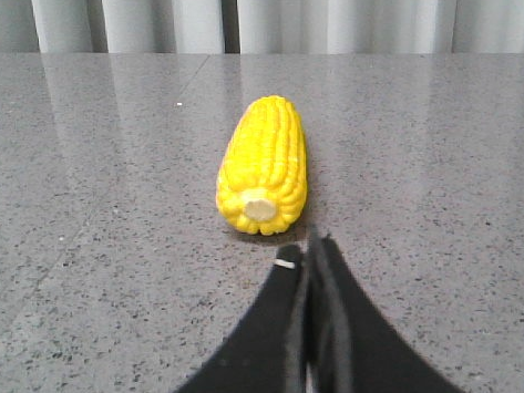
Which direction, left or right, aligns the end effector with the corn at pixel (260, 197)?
In this image, the corn at pixel (260, 197) sits on the gripper's left.
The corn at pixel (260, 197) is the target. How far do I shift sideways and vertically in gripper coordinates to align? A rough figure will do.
Aligning the claw with the corn at pixel (260, 197) in the gripper's own frame takes 2 cm to the left and 6 cm down.
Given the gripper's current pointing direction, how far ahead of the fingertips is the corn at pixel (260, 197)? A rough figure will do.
For the fingertips to be even with the corn at pixel (260, 197), the arm must advance 16 cm.
